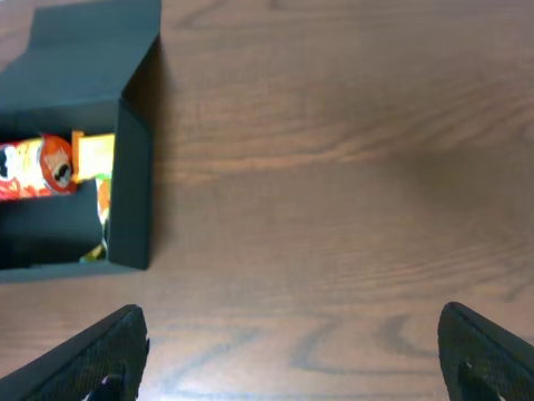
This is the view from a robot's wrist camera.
Question: fingertips—the can distance? Use a full sentence.
Answer: The Euclidean distance from the gripper fingertips to the can is 41.8 centimetres.

